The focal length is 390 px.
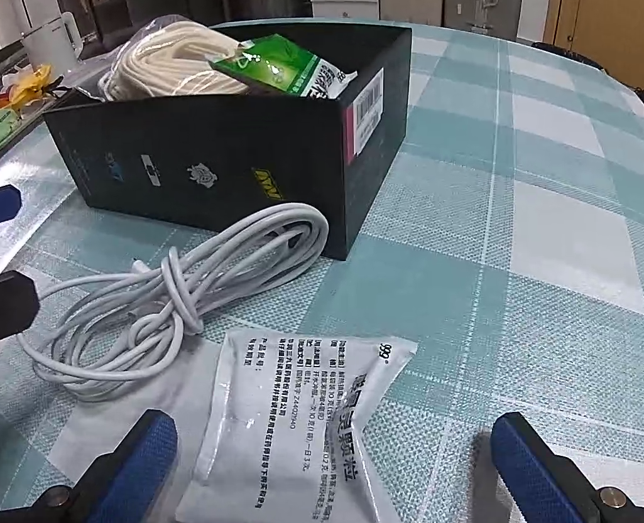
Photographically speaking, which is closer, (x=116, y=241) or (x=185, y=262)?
(x=185, y=262)

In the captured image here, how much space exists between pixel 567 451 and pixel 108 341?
0.609 feet

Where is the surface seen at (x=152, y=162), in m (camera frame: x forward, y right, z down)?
(0.164, -0.078, -0.048)

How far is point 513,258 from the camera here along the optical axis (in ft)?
0.532

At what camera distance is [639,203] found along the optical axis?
189mm

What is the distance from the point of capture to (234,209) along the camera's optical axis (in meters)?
0.168

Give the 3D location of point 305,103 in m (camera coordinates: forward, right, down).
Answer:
(0.117, -0.006, -0.051)

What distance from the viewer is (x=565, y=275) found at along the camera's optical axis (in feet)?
0.504

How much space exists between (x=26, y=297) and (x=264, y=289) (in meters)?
0.094

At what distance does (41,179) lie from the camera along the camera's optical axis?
26.0 centimetres

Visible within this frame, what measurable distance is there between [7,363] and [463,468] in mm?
209

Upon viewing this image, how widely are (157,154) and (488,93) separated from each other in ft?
0.897

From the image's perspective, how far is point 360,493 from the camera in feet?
0.333

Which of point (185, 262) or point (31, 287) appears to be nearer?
point (31, 287)

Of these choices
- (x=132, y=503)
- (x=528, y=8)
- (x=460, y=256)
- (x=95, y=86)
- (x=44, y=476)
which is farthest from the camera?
(x=528, y=8)

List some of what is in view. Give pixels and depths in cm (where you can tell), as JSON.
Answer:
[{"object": "black box", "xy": [215, 169], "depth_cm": 15.4}, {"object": "coiled white cable", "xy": [164, 301]}, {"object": "green packet", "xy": [278, 69], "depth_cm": 14.6}, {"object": "round table", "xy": [567, 226], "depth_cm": 17.5}, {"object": "white printed sachet", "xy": [309, 446], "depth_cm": 11.1}]

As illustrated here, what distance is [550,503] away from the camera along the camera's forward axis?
64mm

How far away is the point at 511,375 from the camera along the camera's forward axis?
12.4 centimetres
